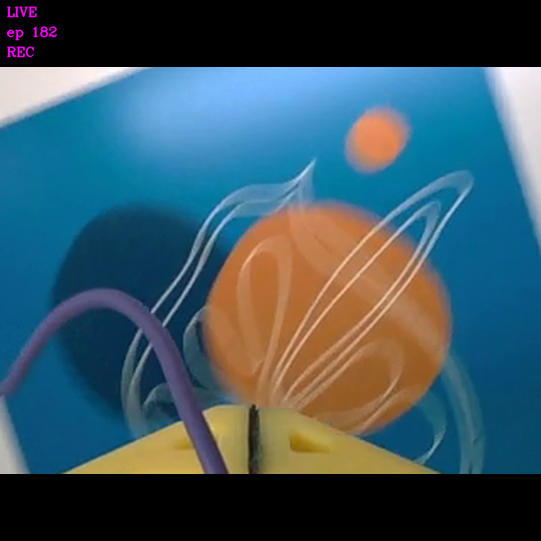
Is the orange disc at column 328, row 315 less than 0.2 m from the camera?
No.
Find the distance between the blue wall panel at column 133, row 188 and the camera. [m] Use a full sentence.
As far as I can tell, the blue wall panel at column 133, row 188 is 0.465 m from the camera.
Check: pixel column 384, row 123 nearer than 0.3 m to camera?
No.
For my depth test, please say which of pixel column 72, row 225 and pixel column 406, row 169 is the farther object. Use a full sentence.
Of pixel column 72, row 225 and pixel column 406, row 169, the one sitting further away is pixel column 72, row 225.
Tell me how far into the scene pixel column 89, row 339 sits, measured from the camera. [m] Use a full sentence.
From where the picture was taken, pixel column 89, row 339 is about 0.499 m away.
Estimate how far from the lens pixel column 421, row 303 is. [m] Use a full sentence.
From where the picture was taken, pixel column 421, row 303 is about 0.435 m away.
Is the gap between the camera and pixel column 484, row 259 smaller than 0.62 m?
Yes.
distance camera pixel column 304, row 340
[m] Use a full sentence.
Relative to the camera, pixel column 304, row 340 sits at a depth of 0.459 m.
